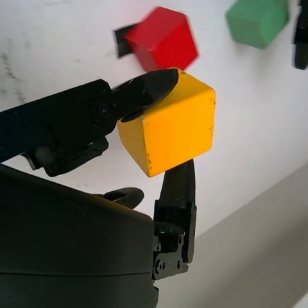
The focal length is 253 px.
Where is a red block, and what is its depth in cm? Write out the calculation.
Location: (165, 37)
Edges: (137, 58), (189, 26)
Apparent size = sqrt((189 - 137)^2 + (58 - 26)^2) = 61 px
Real size: about 5.8 cm
Depth = focal length * real size / apparent size = 253 * 5.8 / 61 = 24.1 cm
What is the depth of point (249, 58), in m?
0.383
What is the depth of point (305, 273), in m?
0.794
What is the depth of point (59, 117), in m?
0.082
